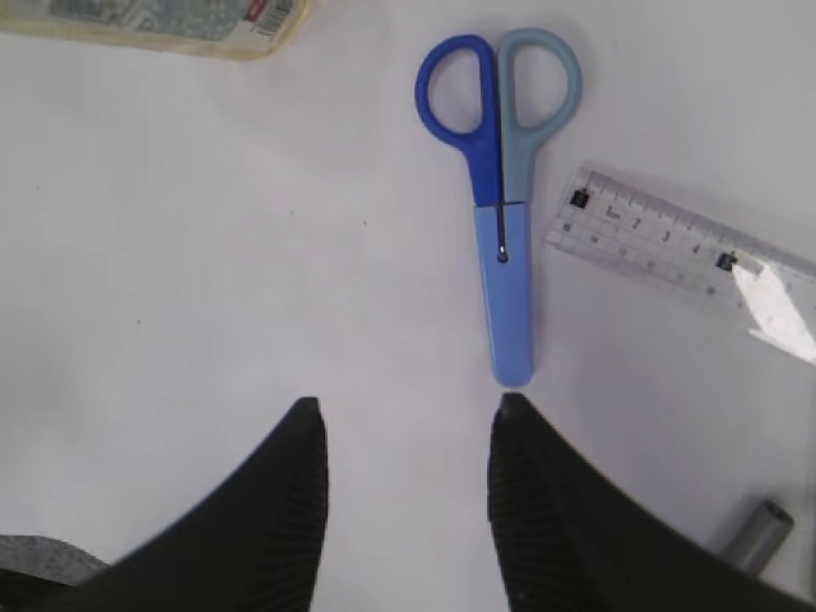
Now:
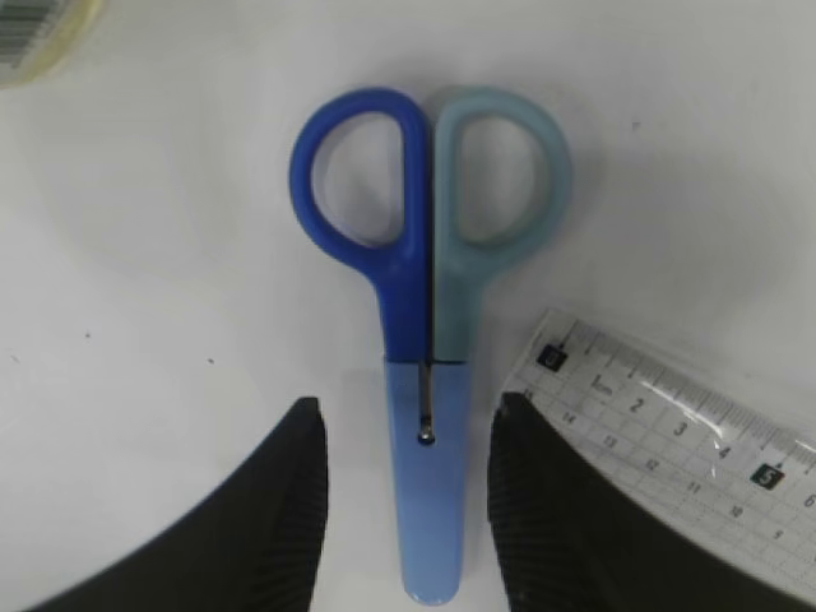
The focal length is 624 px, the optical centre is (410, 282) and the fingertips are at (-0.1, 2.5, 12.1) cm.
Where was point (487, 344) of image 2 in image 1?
[538, 196]
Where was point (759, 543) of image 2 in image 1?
[727, 313]
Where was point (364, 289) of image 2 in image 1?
[460, 160]
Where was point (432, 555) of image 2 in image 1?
[512, 343]
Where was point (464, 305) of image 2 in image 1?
[522, 165]
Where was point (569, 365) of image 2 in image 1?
[591, 202]
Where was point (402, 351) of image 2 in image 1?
[484, 198]
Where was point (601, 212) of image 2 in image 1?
[602, 97]
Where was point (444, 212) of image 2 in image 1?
[506, 106]
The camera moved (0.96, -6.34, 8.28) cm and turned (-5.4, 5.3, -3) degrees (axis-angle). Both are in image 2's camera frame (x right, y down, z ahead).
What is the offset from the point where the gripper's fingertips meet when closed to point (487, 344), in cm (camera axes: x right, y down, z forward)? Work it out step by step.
In image 1: (538, 196)
Lens distortion: small
With the camera's turn undone = (538, 196) rotated by (5.4, -5.3, 3) degrees = (486, 142)
Parallax in y = 142 - 344 = -202 px
Pixels from centre = 142 - 282 = -140 px
Depth = (focal length * move down - pixels from centre * move ahead) / parallax = (624 * (-6.34) - (-140) * 8.28) / (-202) = (-3956.16 - (-1159.2)) / (-202) = -2796.96 / (-202) = 13.8 cm
Right of the camera = (x - centre x) * depth / focal length = (487 - 410) * 13.8 / 624 = 1.7 cm
Down from the camera = (y - centre y) * depth / focal length = (344 - 282) * 13.8 / 624 = 1.4 cm
Offset = (right, down, depth) - fingertips = (1.7, 1.4, 13.8) - (-0.1, 2.5, 12.1) = (1.8, -1.1, 1.7) cm
Between the fingers? no
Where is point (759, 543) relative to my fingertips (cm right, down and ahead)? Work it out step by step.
In image 1: (727, 313)
Lens distortion: small
With the camera's turn undone = (727, 313) rotated by (5.4, -5.3, 3) degrees = (657, 268)
Parallax in y = 268 - 543 = -275 px
Pixels from centre = 268 - 282 = -14 px
Depth = (focal length * move down - pixels from centre * move ahead) / parallax = (624 * (-6.34) - (-14) * 8.28) / (-275) = (-3956.16 - (-115.92)) / (-275) = -3840.24 / (-275) = 14.0 cm
Right of the camera = (x - centre x) * depth / focal length = (759 - 410) * 14.0 / 624 = 7.8 cm
Down from the camera = (y - centre y) * depth / focal length = (543 - 282) * 14.0 / 624 = 5.9 cm
Offset = (right, down, depth) - fingertips = (7.8, 5.9, 14.0) - (-0.1, 2.5, 12.1) = (7.9, 3.4, 1.9) cm
Between the fingers? no
